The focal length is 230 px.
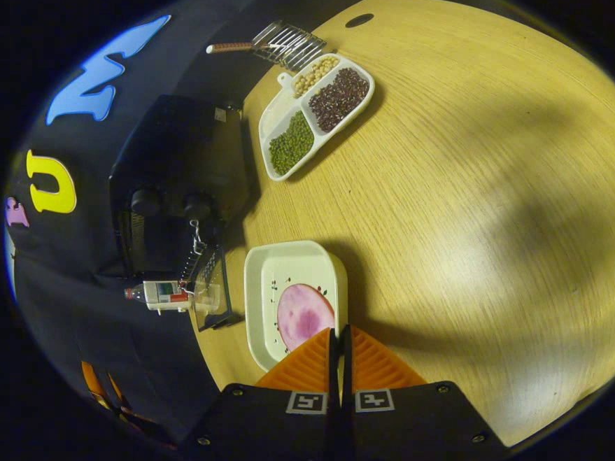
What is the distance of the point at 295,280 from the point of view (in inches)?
7.40

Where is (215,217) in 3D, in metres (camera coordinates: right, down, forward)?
(-0.127, -0.021, 0.291)

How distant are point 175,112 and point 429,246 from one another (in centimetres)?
38.1

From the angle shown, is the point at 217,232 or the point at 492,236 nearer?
the point at 492,236

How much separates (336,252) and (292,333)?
89mm

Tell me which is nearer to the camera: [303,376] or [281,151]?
[303,376]

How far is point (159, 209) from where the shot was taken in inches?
8.54

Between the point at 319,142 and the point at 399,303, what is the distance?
0.152m

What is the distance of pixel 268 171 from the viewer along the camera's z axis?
0.233 m

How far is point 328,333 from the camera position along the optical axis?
12.4cm

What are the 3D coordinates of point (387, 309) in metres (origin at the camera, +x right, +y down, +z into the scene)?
(0.052, 0.060, 0.134)

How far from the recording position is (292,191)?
0.227 metres

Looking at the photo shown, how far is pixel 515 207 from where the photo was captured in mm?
76

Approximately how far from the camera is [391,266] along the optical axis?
135 millimetres

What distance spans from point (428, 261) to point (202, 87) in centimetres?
50.8

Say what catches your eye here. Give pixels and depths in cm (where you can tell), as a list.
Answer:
- wire rack (285, 44)
- wooden table (481, 191): 9.2 cm

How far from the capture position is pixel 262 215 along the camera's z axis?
27.5cm

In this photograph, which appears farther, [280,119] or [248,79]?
[248,79]
